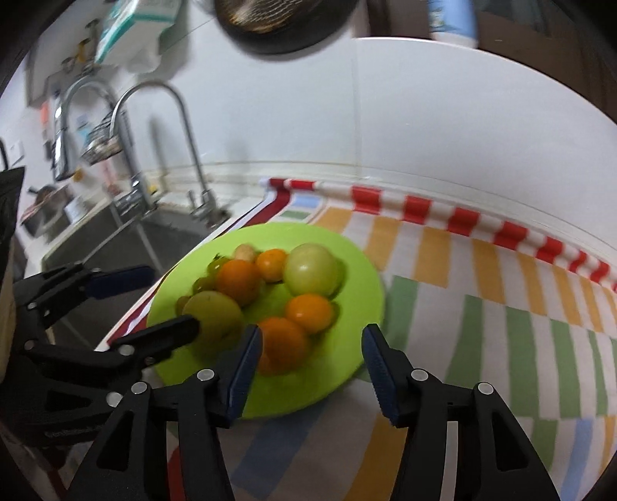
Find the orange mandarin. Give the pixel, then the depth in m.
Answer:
(283,343), 0.147 m

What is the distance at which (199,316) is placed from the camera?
0.478 ft

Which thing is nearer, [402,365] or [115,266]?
[402,365]

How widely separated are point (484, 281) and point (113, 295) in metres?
0.337

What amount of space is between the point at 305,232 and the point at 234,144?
0.245 meters

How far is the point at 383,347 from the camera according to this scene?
0.090 metres

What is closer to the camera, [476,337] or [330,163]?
[476,337]

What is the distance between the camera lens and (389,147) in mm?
270

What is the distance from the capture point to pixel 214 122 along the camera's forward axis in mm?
355

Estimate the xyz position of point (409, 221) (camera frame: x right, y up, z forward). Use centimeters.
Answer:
(13.2, 5.9, 29.9)

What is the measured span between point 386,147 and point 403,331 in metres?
0.227

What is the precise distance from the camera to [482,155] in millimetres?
213

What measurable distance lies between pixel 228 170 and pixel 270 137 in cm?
12.1

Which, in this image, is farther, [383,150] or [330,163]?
[330,163]

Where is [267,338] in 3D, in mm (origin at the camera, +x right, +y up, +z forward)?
(-29, -47, 147)

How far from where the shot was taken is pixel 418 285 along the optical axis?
0.708 ft

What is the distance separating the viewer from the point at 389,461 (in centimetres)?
10.6

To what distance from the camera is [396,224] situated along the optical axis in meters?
0.300
